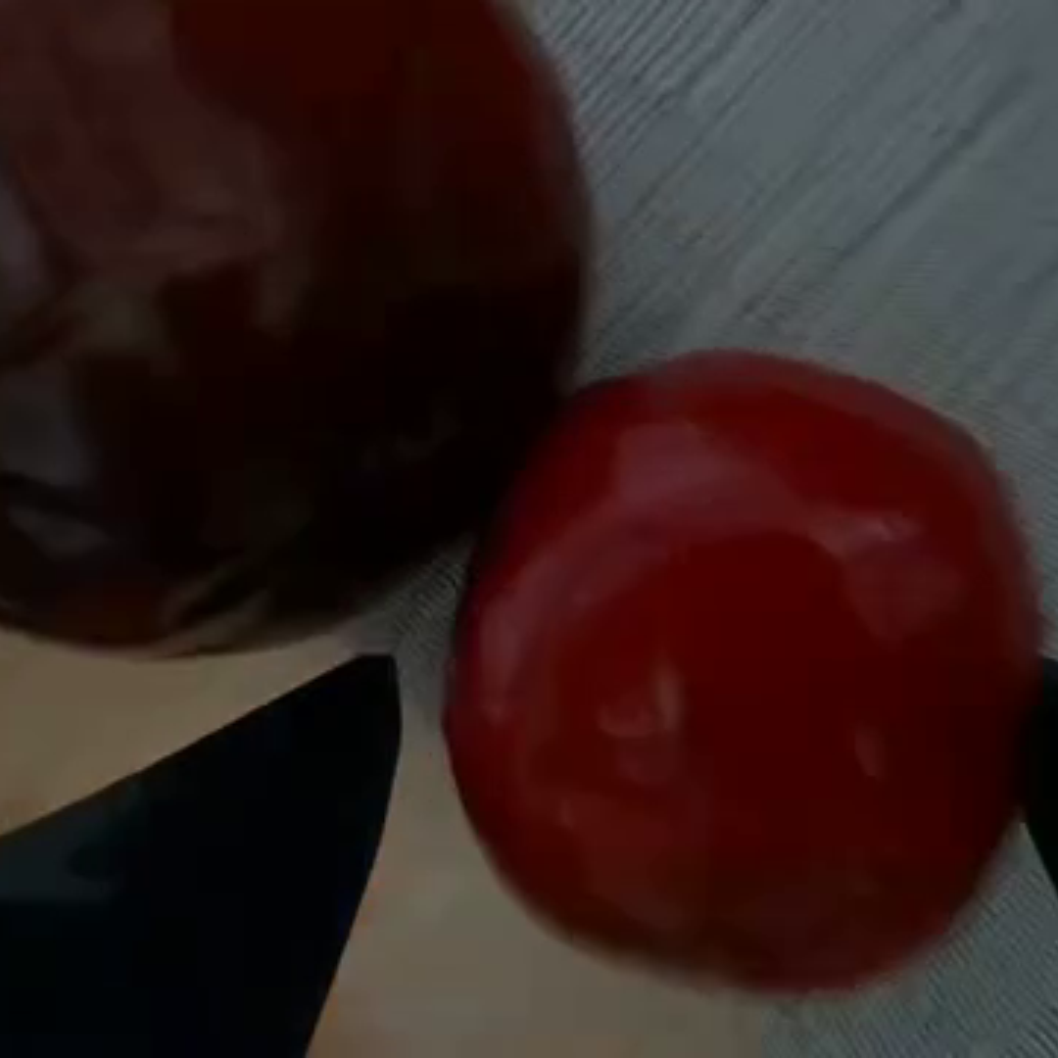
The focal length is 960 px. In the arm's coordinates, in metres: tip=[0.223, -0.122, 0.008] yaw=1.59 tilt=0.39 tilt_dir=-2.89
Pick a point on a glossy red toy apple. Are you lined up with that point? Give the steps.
Glossy red toy apple: pixel (727, 662)
Going straight down, the gripper lands at: (714, 704)
Gap right in the picture: about 0.001 m
Gap up in the picture: about 0.007 m
Picture right, in the arm's axes = (cos(yaw), sin(yaw)) = (cos(1.59), sin(1.59)) = (-0.019, 1.000)
Picture up, in the arm's axes = (-sin(yaw), cos(yaw)) = (-1.000, -0.019)
Move = gap right * picture right + gap up * picture up = 0.001 * (-0.019, 1.000) + 0.007 * (-1.000, -0.019) = (-0.007, 0.001) m
Target = tip + move = (0.223, -0.122) + (-0.007, 0.001) = (0.216, -0.121) m
Distance to move = sqrt((-0.007)^2 + 0.001^2) = 0.007 m
Lined up (within 0.02 m)? 0.007 < 0.02, so yes
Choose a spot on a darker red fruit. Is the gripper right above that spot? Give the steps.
Darker red fruit: pixel (121, 295)
Going straight down, the gripper lands at: (714, 704)
Gap right in the picture: about -0.045 m
Gap up in the picture: about 0.036 m
Picture right, in the arm's axes = (cos(yaw), sin(yaw)) = (cos(1.59), sin(1.59)) = (-0.019, 1.000)
Picture up, in the arm's axes = (-sin(yaw), cos(yaw)) = (-1.000, -0.019)
Move = gap right * picture right + gap up * picture up = -0.045 * (-0.019, 1.000) + 0.036 * (-1.000, -0.019) = (-0.035, -0.046) m
Target = tip + move = (0.223, -0.122) + (-0.035, -0.046) = (0.188, -0.168) m
Distance to move = sqrt((-0.035)^2 + (-0.046)^2) = 0.058 m
Lined up (within 0.02 m)? 0.058 >= 0.02, so no
